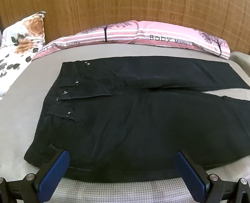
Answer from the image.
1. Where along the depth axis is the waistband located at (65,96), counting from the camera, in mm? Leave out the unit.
281
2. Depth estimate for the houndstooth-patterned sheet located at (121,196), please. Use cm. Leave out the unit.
14.3
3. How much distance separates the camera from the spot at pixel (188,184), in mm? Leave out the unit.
71
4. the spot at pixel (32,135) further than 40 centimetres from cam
No.
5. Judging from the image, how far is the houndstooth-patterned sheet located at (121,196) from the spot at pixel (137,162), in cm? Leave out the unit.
6.0
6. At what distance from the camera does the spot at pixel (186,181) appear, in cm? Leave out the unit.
7.5
